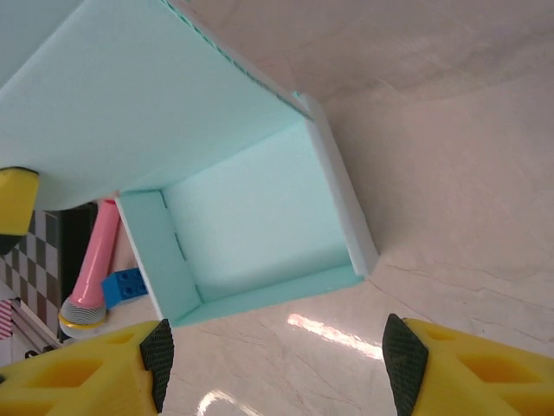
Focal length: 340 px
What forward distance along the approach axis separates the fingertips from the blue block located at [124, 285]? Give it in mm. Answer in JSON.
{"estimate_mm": 214}

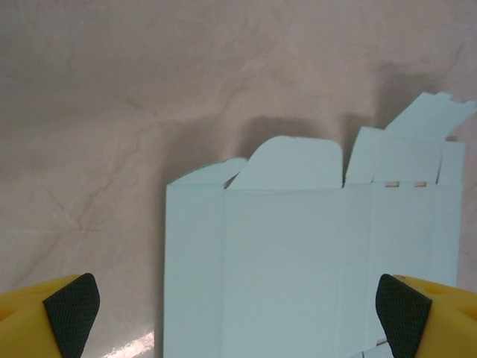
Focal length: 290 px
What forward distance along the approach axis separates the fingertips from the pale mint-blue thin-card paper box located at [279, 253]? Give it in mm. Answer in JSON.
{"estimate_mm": 94}

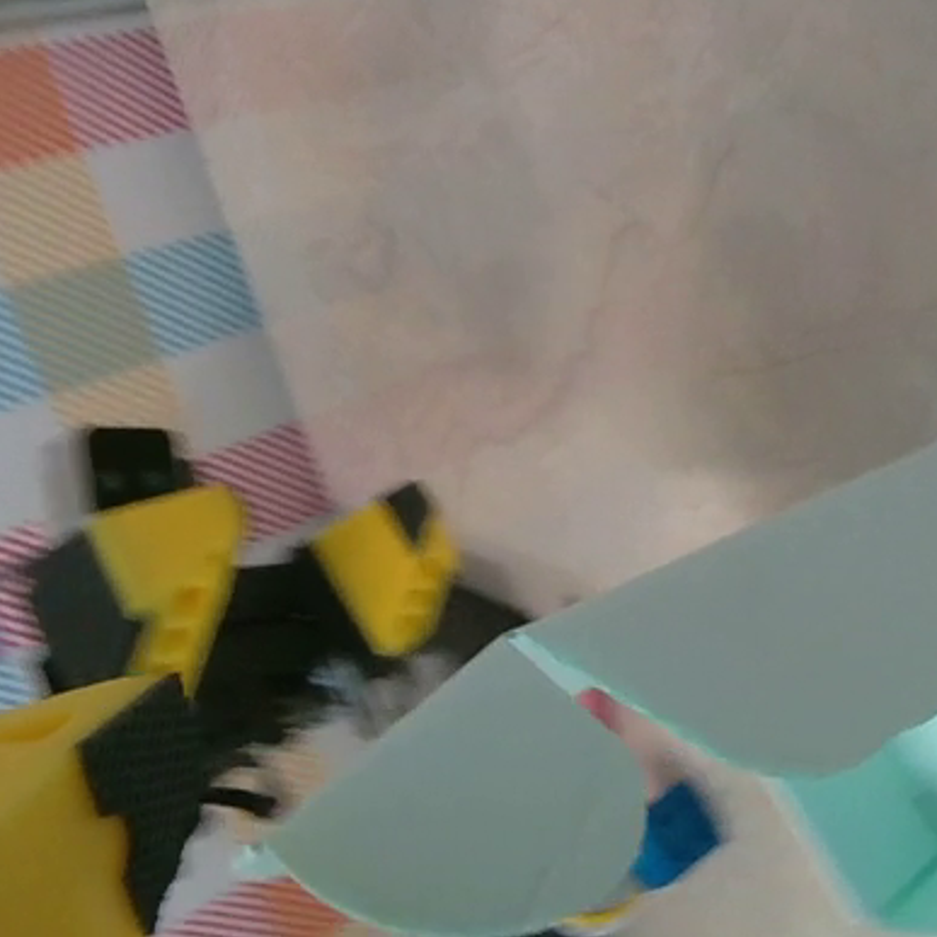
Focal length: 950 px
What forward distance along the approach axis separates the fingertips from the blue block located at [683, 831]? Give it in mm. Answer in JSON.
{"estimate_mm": 208}

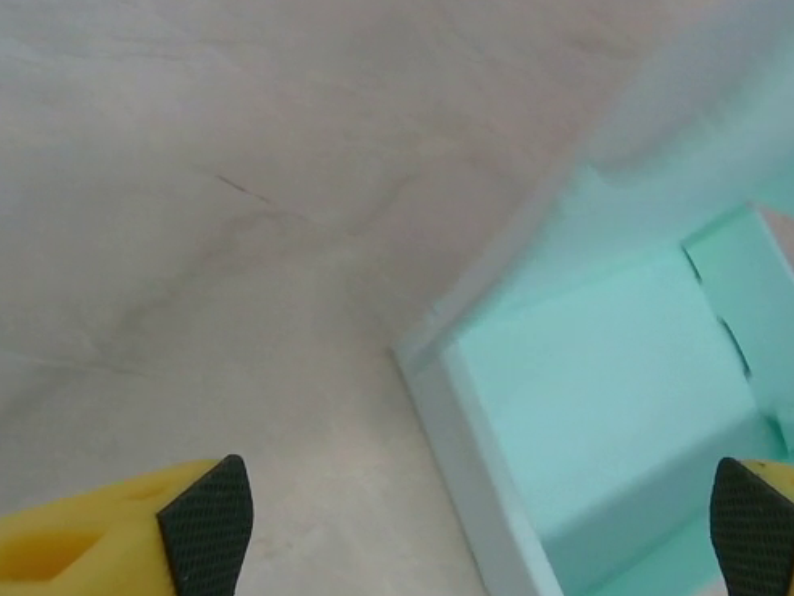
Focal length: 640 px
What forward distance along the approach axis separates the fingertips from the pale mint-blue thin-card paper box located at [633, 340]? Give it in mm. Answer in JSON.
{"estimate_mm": 146}

